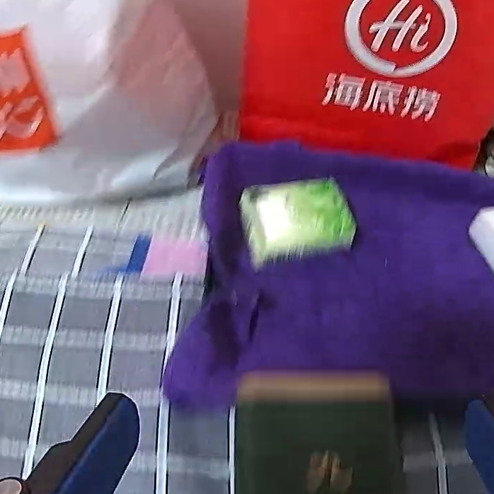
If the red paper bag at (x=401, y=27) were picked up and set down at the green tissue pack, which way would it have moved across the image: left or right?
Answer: Left
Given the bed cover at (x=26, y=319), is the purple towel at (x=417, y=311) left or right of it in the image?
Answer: Right
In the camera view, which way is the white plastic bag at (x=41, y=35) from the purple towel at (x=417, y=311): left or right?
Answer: Left
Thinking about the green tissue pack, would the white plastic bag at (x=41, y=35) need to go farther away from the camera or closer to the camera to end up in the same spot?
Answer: Farther
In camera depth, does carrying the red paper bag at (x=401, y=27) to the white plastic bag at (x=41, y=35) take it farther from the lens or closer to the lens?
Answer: Closer
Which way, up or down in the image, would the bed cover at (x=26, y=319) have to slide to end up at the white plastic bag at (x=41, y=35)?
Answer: Up
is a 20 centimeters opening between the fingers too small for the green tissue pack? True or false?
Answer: False
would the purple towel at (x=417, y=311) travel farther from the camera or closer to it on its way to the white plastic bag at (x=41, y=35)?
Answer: Closer
